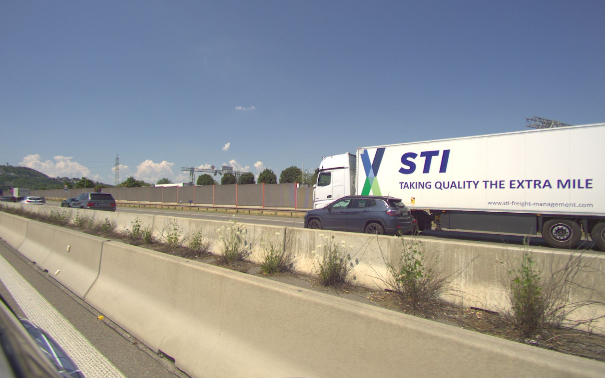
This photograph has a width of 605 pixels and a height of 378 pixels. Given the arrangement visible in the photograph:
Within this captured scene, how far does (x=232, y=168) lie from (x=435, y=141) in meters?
54.7

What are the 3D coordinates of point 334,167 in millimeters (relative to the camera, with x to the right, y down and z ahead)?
(1930, -1055, 16613)

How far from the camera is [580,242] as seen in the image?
38.2ft

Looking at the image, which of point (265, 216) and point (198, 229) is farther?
point (265, 216)

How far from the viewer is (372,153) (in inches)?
593

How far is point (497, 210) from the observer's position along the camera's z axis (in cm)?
1172

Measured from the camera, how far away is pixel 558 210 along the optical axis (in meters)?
10.5

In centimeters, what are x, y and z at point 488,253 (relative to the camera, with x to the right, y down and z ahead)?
(553, 184, 910)

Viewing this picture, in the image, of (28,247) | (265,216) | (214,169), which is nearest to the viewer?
(28,247)

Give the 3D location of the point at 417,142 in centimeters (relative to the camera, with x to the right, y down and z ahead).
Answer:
(524, -191, 1370)

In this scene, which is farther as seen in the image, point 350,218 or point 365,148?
point 365,148

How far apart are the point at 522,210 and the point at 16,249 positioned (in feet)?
51.1

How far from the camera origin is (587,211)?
32.9 ft

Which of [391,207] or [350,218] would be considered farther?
[350,218]

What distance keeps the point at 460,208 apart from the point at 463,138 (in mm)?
2719

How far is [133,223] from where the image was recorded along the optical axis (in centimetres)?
1127

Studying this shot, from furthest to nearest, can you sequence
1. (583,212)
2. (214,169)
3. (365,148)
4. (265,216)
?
(214,169) > (265,216) > (365,148) > (583,212)

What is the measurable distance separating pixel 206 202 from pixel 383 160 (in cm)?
4265

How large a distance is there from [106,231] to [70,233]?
6.88 ft

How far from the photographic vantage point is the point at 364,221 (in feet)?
36.4

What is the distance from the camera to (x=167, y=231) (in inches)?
375

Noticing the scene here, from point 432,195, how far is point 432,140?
2.32 meters

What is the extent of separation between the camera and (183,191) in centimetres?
5767
